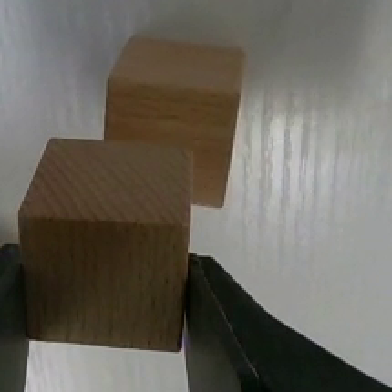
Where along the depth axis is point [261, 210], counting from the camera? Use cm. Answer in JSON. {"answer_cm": 20.3}
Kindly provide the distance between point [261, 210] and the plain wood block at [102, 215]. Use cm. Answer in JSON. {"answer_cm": 8.7}
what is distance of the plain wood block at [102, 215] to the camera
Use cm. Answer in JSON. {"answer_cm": 12.2}
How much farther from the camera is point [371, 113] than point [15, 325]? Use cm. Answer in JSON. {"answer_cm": 6.5}
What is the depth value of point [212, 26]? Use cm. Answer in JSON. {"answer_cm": 17.8}
